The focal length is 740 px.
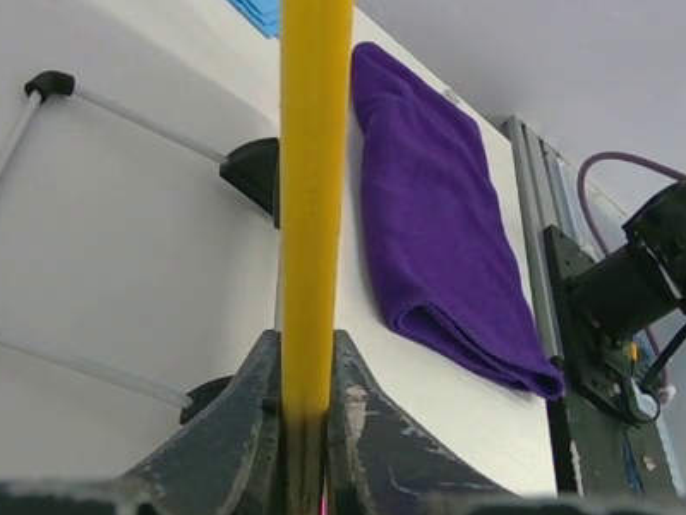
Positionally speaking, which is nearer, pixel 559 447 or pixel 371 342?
pixel 371 342

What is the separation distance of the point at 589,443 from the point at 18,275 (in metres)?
0.375

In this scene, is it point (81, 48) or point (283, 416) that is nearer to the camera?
point (283, 416)

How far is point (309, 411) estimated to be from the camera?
3.92 inches

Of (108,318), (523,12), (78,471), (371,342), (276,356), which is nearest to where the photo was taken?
(276,356)

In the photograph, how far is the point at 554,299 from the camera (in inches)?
23.24

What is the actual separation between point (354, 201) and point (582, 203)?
0.418m

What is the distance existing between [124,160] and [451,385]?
21.8cm

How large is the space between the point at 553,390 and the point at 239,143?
248mm

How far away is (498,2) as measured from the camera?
2.505 ft

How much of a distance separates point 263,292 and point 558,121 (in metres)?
0.580

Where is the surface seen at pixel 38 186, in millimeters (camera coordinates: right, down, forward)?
(-128, -30, 304)

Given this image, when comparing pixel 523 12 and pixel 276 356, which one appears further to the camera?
pixel 523 12

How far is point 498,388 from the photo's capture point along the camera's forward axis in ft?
1.495

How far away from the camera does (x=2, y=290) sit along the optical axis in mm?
263

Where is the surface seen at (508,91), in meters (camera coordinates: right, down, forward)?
(0.182, -0.183, 0.824)

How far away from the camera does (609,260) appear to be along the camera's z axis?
579 mm

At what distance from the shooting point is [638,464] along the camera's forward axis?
1.696 ft

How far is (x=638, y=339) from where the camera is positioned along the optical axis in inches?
25.85

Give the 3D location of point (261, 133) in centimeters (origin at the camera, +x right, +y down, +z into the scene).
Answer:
(-5.0, -7.6, 44.9)

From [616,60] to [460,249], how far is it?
0.414 meters

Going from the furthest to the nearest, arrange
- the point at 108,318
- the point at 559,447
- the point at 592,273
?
the point at 592,273, the point at 559,447, the point at 108,318

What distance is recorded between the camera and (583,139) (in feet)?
2.799
